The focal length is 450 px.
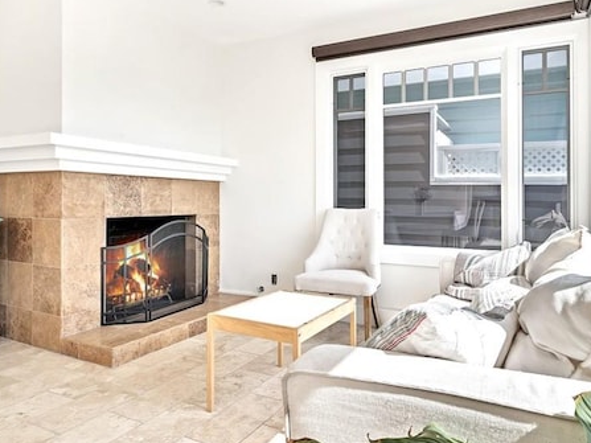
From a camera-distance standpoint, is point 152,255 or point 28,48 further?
point 152,255

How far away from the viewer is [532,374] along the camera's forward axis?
1053 mm

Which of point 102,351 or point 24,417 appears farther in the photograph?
point 102,351

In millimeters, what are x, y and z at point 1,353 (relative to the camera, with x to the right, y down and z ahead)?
(-1991, 893, 3134)

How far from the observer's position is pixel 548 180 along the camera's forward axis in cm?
330

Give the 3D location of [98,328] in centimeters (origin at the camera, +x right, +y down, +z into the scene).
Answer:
(-142, 77, 331)

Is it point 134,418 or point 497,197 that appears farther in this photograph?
point 497,197

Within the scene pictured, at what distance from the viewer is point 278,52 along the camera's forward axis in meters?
4.28

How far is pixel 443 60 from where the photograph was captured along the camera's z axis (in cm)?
360

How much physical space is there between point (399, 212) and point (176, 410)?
241 centimetres

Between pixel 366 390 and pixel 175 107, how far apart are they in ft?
11.8

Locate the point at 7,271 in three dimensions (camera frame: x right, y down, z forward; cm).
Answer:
(-216, 37, 343)

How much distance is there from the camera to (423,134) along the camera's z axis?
147 inches

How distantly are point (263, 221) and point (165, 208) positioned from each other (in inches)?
37.8

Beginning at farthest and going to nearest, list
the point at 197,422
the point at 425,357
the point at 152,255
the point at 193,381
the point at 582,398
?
the point at 152,255 > the point at 193,381 > the point at 197,422 > the point at 425,357 > the point at 582,398

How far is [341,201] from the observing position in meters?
4.13

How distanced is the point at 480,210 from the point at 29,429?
10.6ft

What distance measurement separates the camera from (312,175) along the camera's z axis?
13.6 feet

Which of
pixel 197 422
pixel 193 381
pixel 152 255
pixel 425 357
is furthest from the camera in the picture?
pixel 152 255

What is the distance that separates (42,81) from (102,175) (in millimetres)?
761

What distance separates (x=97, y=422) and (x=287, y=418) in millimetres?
1384

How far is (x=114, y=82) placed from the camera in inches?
138

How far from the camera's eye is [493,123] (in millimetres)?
3469
